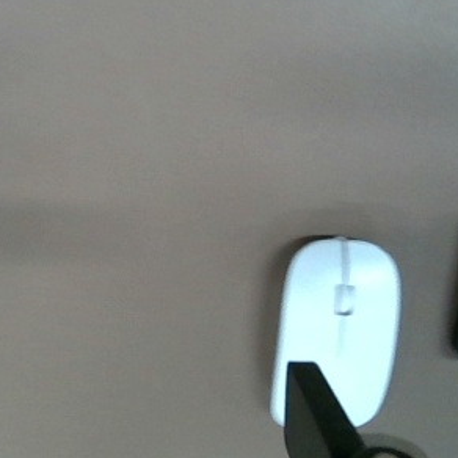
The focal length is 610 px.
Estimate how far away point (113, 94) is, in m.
0.294
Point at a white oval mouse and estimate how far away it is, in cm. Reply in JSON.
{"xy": [344, 323], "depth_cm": 29.7}
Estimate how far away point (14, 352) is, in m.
0.332
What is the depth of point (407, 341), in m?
0.327
